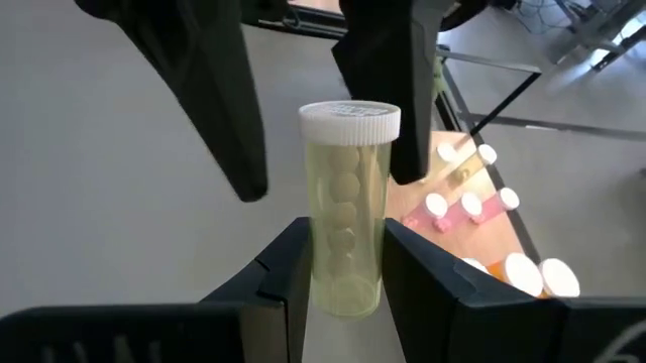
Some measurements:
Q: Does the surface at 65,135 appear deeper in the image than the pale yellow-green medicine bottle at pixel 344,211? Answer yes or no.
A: yes
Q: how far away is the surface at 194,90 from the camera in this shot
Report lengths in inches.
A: roughly 3.1 in
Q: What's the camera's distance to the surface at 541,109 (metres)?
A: roughly 2.384 m
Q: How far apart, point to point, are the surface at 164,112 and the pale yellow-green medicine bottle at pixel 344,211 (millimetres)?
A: roughly 416 mm
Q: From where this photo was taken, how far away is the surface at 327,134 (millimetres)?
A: roughly 75 mm
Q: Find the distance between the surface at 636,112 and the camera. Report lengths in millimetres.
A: roughly 2805 mm
